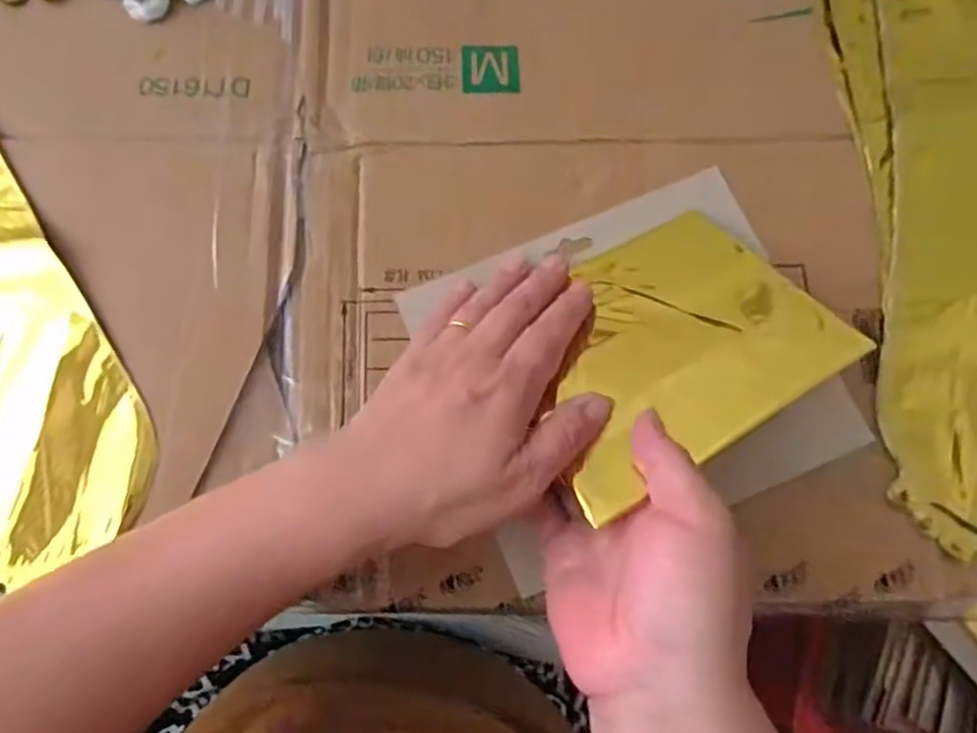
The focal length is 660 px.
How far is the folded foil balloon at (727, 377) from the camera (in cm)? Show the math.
Opposite edges: (583, 516), (867, 338)
Real size ~ 15.5 cm
Size in pixels = sqrt((867 - 583)**2 + (516 - 338)**2) = 335 px
Distance = focal length * real size / size in pixels = 660 * 15.5 / 335 = 30.5 cm
